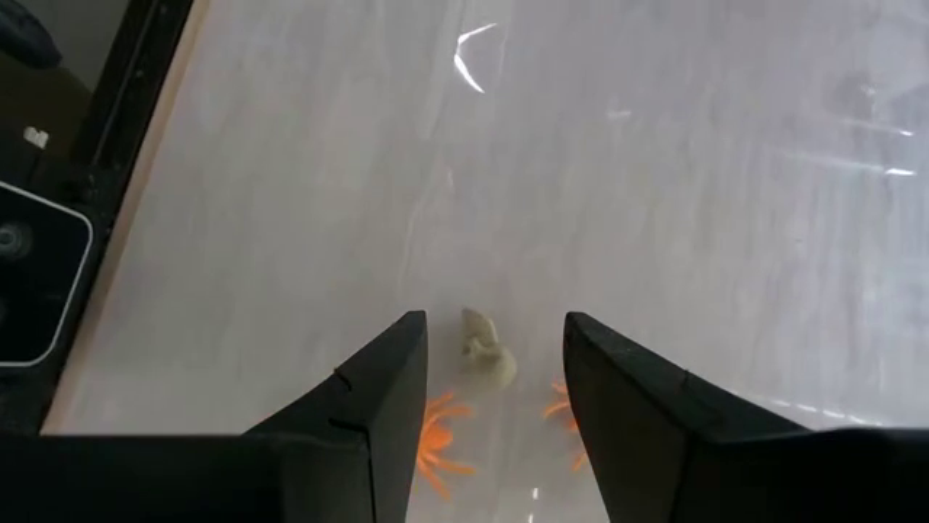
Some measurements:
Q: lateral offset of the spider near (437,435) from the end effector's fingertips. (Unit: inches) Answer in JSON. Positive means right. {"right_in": -0.7}
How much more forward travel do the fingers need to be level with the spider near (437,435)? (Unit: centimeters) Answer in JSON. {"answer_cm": 1.9}
